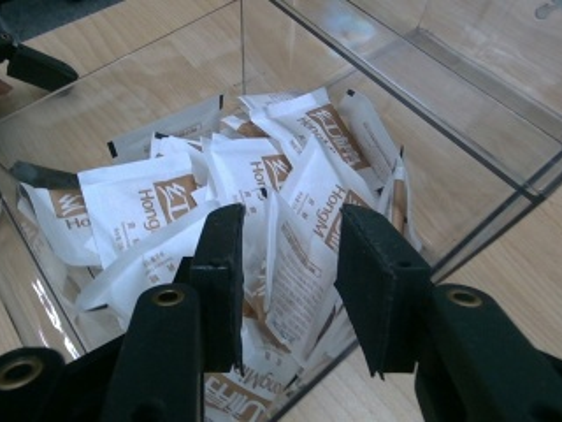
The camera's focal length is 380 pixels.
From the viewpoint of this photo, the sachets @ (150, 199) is 16.4 cm away.
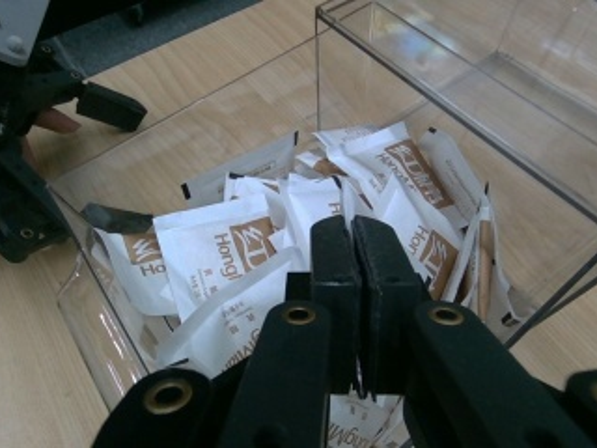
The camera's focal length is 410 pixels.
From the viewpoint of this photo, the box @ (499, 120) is 16.0 cm away.
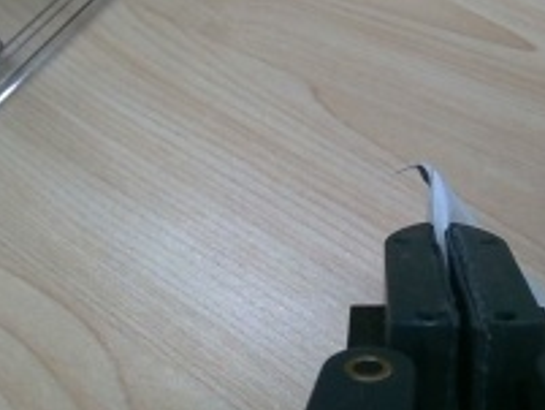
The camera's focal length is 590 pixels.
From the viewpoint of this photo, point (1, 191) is 20.1 cm away.
